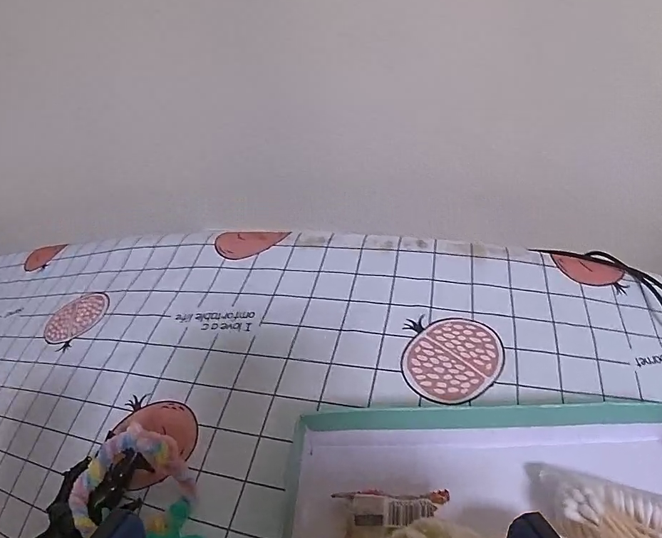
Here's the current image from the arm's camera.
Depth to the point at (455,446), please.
20.7cm
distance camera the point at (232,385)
26.7cm
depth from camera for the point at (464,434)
20.5cm
